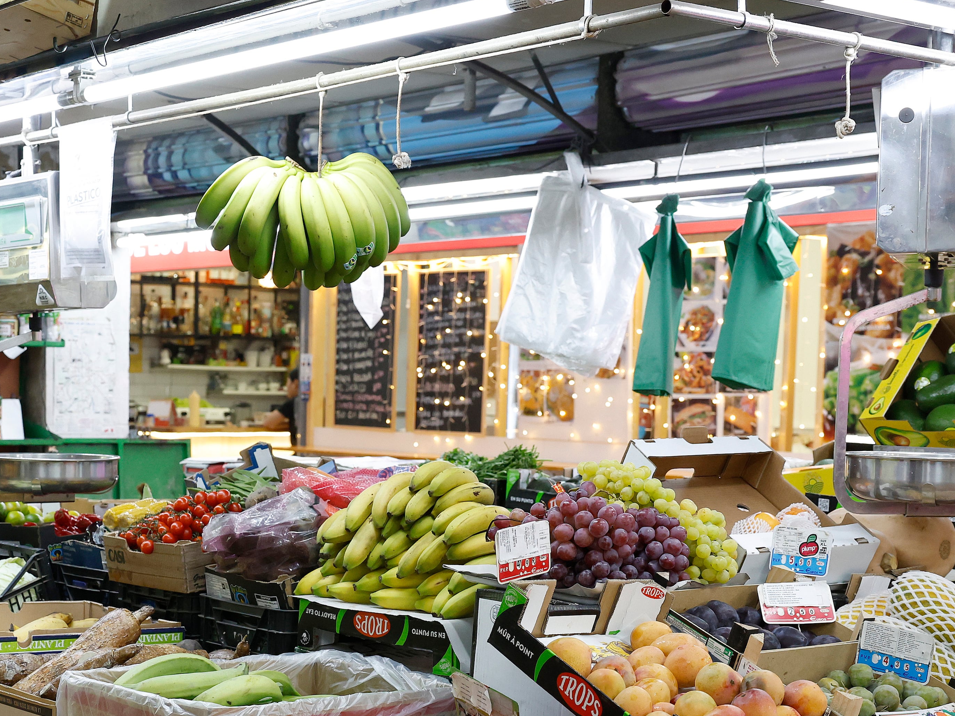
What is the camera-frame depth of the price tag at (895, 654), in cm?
262.5
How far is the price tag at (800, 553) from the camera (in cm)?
291.8
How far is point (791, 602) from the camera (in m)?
2.725
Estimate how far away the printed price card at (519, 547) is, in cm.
263.5
